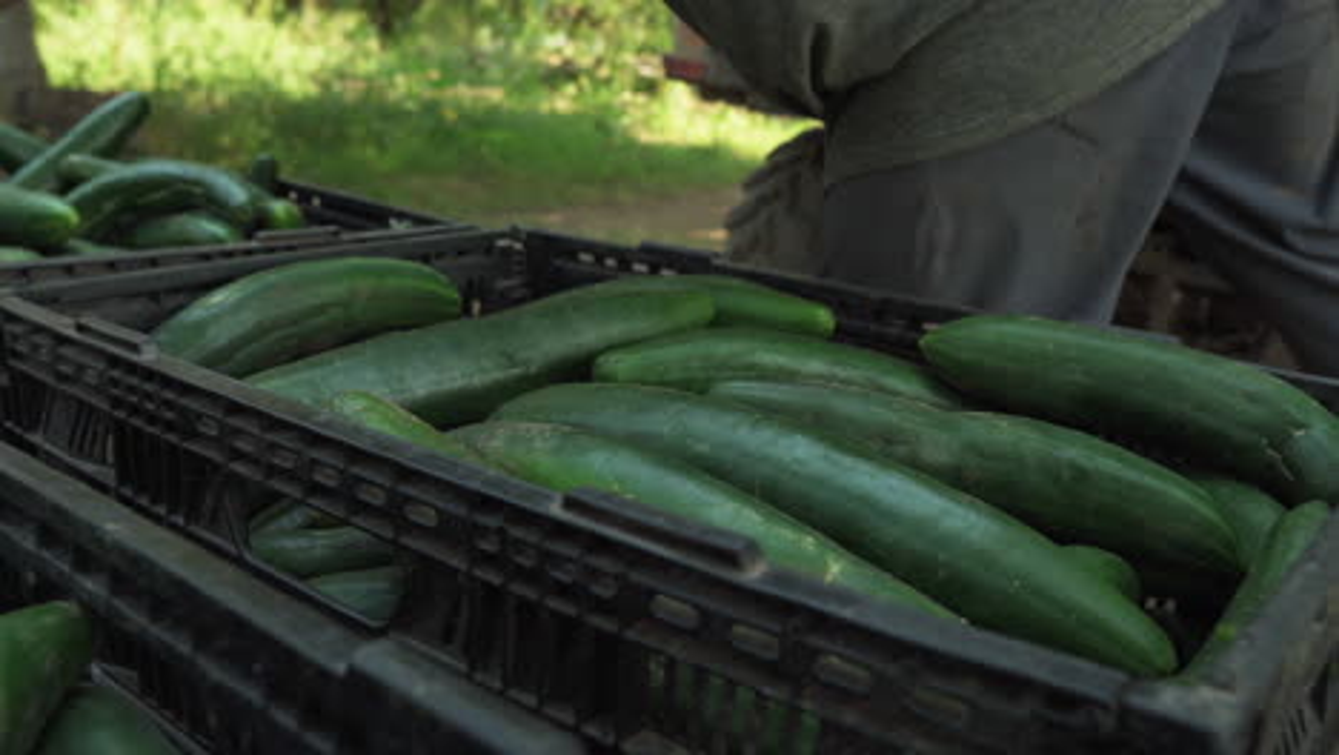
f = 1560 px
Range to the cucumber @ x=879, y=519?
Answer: 49.4 cm
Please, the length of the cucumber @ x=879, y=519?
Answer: 22.0 cm
